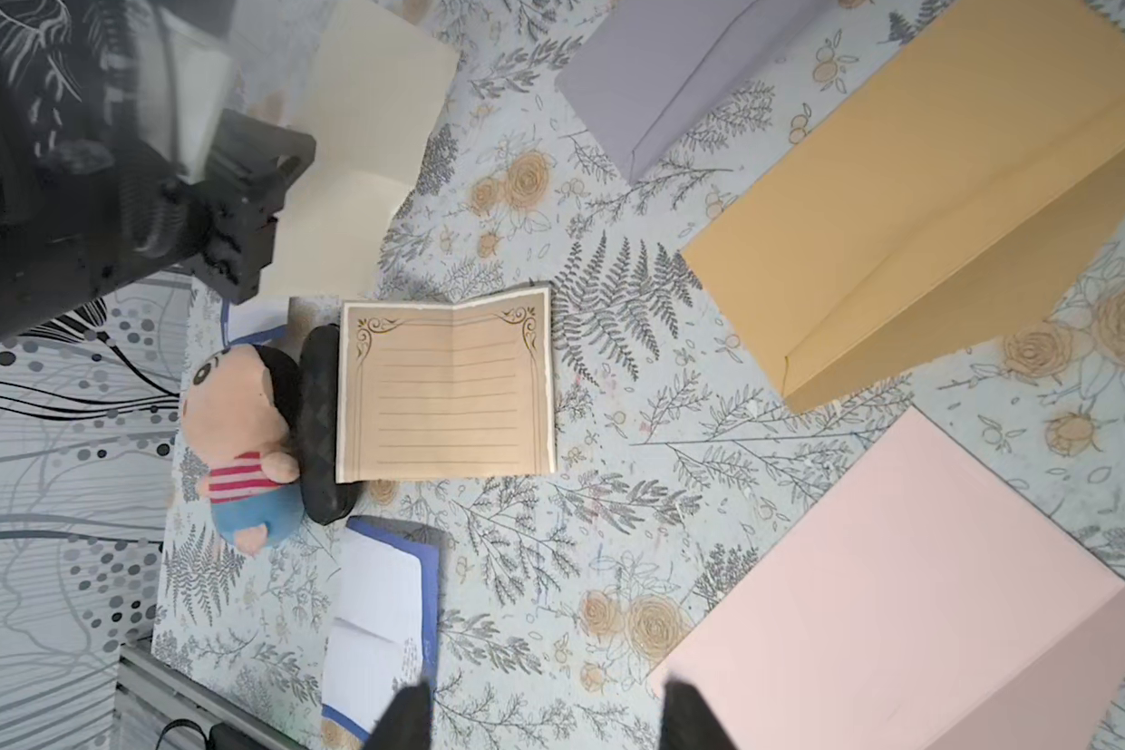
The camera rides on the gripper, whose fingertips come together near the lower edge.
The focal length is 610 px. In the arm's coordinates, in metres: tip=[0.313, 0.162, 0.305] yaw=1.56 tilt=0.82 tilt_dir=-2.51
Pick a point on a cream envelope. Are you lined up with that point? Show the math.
Cream envelope: pixel (918, 232)
Going straight down, the gripper lands at: (830, 549)
Offset right in the picture ≈ 0.054 m
Offset up in the picture ≈ 0.159 m
Picture right, in the arm's axes = (cos(yaw), sin(yaw)) = (cos(1.56), sin(1.56)) = (0.011, 1.000)
Picture up, in the arm's axes = (-sin(yaw), cos(yaw)) = (-1.000, 0.011)
Move = offset right * picture right + offset up * picture up = 0.054 * (0.011, 1.000) + 0.159 * (-1.000, 0.011) = (-0.158, 0.056) m
New position = tip + move = (0.313, 0.162) + (-0.158, 0.056) = (0.155, 0.218) m
Length of the move = sqrt((-0.158)^2 + 0.056^2) = 0.168 m
Lined up (within 0.02 m)? 0.168 >= 0.02, so no
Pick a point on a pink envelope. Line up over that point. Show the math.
Pink envelope: pixel (906, 667)
Going straight down, the gripper lands at: (830, 549)
Offset right in the picture ≈ 0.033 m
Offset up in the picture ≈ -0.053 m
Picture right, in the arm's axes = (cos(yaw), sin(yaw)) = (cos(1.56), sin(1.56)) = (0.011, 1.000)
Picture up, in the arm's axes = (-sin(yaw), cos(yaw)) = (-1.000, 0.011)
Move = offset right * picture right + offset up * picture up = 0.033 * (0.011, 1.000) + (-0.053) * (-1.000, 0.011) = (0.053, 0.032) m
New position = tip + move = (0.313, 0.162) + (0.053, 0.032) = (0.366, 0.194) m
Length of the move = sqrt(0.053^2 + 0.032^2) = 0.062 m
Lined up already (within 0.02 m)? 0.062 >= 0.02, so no
